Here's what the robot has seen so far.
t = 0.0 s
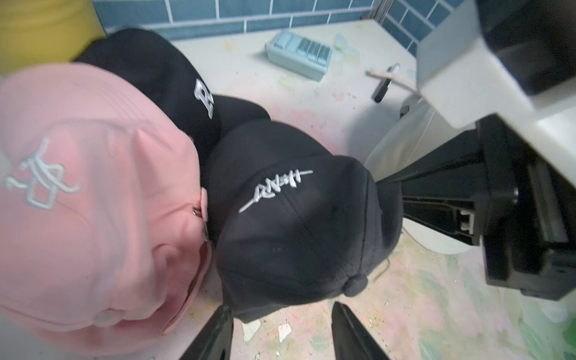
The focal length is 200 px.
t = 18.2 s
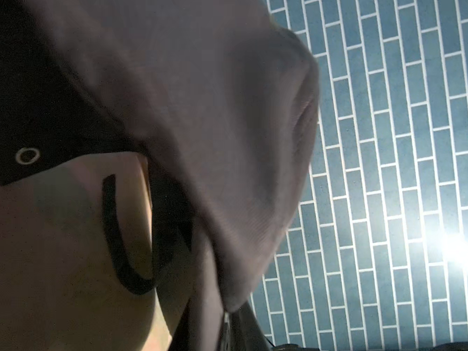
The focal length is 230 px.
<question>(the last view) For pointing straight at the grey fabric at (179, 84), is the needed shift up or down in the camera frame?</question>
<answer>Up in the wrist-cam view.</answer>
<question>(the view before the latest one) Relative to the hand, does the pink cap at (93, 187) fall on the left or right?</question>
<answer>For the pink cap at (93, 187), it's left.</answer>
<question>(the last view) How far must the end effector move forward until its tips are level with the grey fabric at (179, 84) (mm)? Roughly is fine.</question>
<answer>Approximately 7 millimetres.</answer>
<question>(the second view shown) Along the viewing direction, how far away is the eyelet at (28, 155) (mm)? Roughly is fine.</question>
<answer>It's about 87 millimetres away.</answer>
